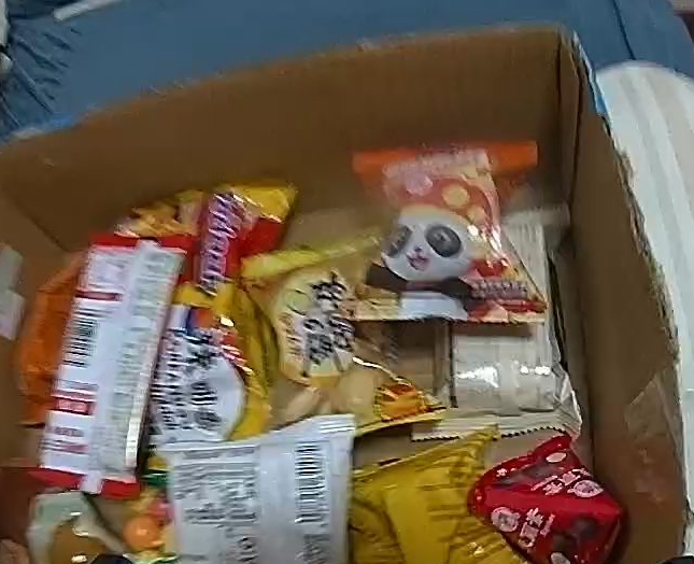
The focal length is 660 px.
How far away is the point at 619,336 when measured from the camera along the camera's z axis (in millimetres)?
255

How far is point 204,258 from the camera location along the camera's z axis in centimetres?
36.0

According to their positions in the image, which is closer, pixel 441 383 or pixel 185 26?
pixel 441 383

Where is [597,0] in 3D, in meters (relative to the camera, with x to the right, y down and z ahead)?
(0.468, -0.560, 1.139)

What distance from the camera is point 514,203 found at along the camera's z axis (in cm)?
37.2

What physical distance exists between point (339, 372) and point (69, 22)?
1501mm

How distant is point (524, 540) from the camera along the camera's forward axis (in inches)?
10.13

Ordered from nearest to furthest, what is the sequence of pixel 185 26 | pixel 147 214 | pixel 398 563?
1. pixel 398 563
2. pixel 147 214
3. pixel 185 26

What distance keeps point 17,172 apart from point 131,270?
0.364 feet

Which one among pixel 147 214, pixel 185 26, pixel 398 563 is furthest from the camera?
pixel 185 26

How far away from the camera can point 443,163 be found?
0.306 metres

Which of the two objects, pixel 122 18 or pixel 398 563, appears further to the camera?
pixel 122 18

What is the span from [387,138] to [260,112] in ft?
0.225

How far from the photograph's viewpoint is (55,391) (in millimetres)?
334

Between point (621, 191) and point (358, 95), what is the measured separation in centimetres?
14.5

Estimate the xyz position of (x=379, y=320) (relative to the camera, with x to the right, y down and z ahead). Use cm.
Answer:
(1.5, 1.7, 30.4)

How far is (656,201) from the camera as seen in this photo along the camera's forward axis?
0.340m

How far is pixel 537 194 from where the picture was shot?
369 millimetres

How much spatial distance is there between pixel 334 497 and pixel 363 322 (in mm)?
83

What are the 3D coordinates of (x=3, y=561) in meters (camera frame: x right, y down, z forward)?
(-0.206, 0.155, 0.327)

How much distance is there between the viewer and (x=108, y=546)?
0.303 meters
